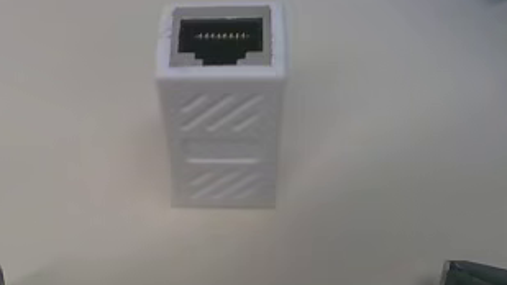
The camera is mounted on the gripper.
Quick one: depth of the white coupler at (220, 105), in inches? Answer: Roughly 4.1 inches.
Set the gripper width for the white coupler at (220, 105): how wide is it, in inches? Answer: roughly 0.8 inches
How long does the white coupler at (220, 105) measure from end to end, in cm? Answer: around 3.8 centimetres
